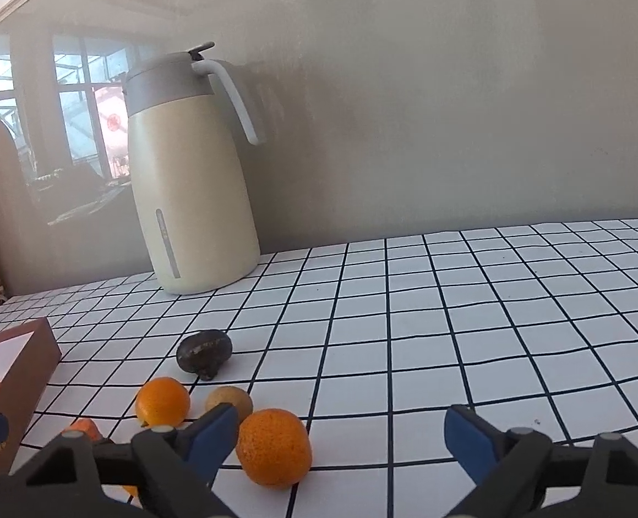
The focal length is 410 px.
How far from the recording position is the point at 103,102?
52.3cm

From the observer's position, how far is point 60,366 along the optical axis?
13.27 inches

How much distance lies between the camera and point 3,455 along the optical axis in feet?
0.657

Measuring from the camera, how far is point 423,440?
0.188m

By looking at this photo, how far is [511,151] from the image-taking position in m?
0.464

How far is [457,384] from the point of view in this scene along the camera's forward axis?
22.4 centimetres

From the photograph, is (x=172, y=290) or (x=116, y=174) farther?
(x=116, y=174)

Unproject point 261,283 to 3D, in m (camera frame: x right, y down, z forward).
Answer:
(-0.062, 0.026, 0.437)

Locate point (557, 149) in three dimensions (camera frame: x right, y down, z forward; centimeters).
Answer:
(29.9, -15.0, 45.0)

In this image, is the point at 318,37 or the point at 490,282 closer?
the point at 490,282

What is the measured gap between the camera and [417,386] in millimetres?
231

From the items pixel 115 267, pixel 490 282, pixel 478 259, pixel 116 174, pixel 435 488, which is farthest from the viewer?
pixel 115 267

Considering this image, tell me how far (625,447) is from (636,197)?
0.548 metres

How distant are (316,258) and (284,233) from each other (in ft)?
0.284

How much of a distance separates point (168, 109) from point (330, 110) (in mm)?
197

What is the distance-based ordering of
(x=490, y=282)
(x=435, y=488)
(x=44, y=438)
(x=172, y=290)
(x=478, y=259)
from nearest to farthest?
(x=435, y=488), (x=44, y=438), (x=490, y=282), (x=478, y=259), (x=172, y=290)

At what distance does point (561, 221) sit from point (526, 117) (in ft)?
0.480

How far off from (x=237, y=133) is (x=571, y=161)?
0.429 m

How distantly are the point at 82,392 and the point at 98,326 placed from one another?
14.0cm

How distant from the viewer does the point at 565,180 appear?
460 mm

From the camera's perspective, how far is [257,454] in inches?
6.45

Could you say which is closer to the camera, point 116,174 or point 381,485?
point 381,485

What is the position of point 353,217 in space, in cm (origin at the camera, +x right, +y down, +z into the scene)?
(4.4, -5.4, 52.5)
